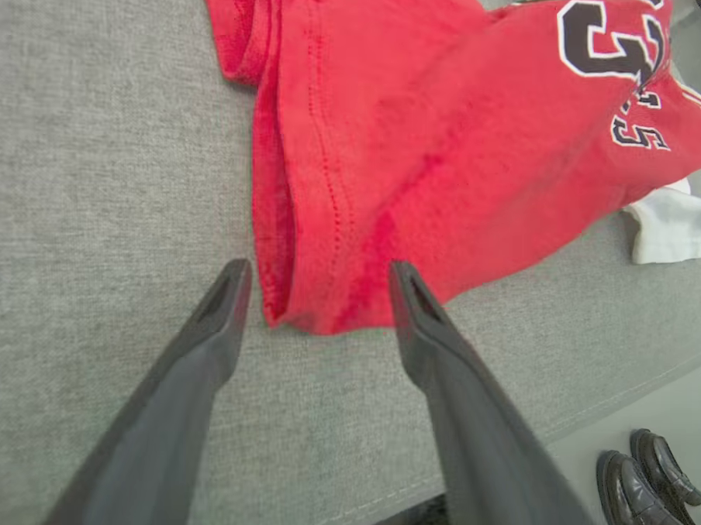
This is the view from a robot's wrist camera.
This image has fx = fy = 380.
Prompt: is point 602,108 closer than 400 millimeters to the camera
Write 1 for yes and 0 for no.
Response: 1

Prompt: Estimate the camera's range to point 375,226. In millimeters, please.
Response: 143

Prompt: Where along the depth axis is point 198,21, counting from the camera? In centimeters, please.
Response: 13.2

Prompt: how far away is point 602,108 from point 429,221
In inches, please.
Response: 4.4

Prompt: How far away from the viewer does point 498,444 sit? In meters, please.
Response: 0.064

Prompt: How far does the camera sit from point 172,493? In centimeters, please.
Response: 5.9

